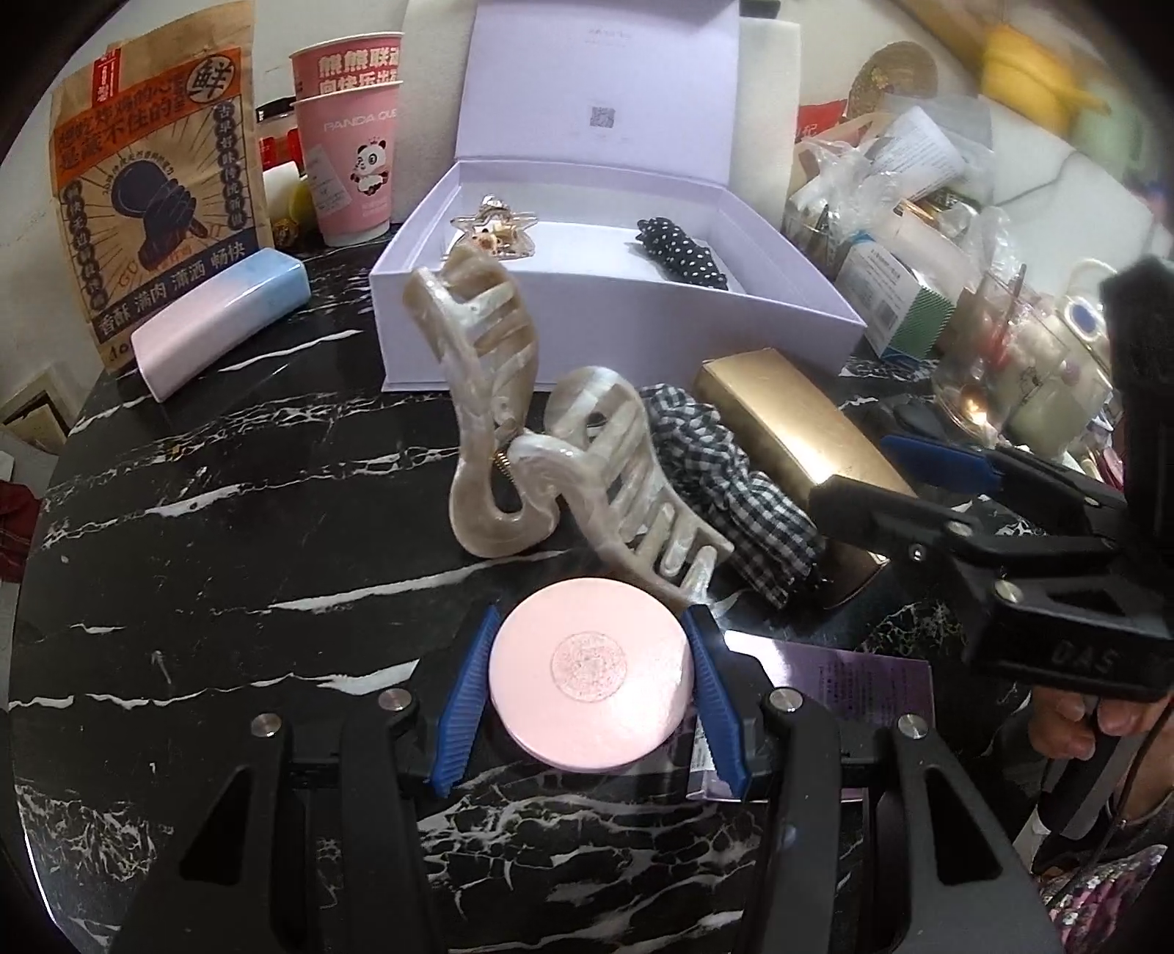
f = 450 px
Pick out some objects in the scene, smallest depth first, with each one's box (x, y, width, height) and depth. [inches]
1. beige hair claw clip: [404, 243, 328, 368]; 4.2 in
2. black white checkered scrunchie: [641, 385, 183, 223]; 5.2 in
3. gold box: [693, 349, 221, 258]; 5.8 in
4. green white box: [835, 237, 120, 122]; 9.8 in
5. gold star hair clip: [451, 195, 88, 66]; 10.1 in
6. black polka dot scrunchie: [637, 217, 91, 73]; 11.0 in

